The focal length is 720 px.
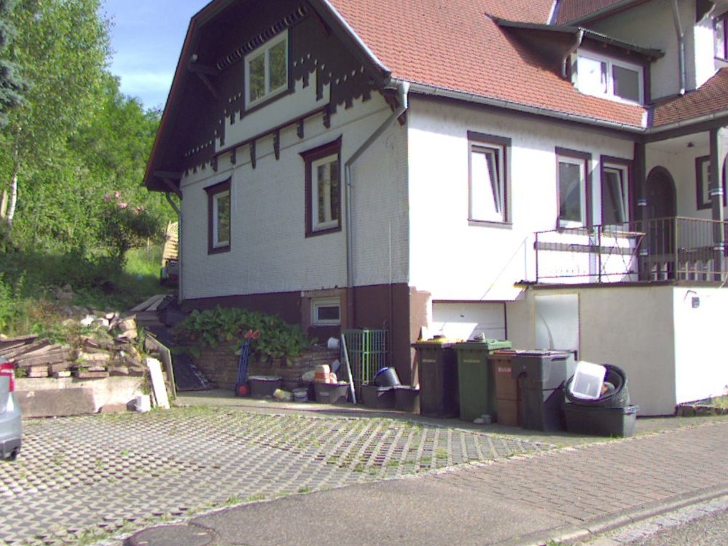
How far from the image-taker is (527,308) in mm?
13653

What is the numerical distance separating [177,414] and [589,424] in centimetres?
517

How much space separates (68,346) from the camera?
1019 centimetres

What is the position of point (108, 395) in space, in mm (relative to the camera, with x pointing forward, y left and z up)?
(10211, 3772, -1749)

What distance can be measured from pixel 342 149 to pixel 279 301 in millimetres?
3358

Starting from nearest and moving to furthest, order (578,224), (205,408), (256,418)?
(256,418) < (205,408) < (578,224)

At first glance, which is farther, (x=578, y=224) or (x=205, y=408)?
(x=578, y=224)

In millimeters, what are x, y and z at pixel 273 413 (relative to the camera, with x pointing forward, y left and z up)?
(9907, 1251, -1874)

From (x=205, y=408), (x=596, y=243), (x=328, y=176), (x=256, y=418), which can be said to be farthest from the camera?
(x=328, y=176)

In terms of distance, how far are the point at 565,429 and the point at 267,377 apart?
4.88m

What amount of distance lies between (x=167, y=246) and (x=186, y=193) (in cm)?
678

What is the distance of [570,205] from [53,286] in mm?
11031

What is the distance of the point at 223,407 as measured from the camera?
10.5m

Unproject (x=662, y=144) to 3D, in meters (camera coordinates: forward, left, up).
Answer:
(16.41, -6.00, 2.51)

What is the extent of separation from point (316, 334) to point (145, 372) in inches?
153

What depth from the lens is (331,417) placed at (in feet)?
31.2

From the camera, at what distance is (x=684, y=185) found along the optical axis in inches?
659

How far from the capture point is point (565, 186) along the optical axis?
50.9ft

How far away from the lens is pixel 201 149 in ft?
57.7

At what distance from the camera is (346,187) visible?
13.1m

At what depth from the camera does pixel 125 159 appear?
4081 centimetres

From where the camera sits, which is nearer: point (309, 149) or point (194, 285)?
point (309, 149)
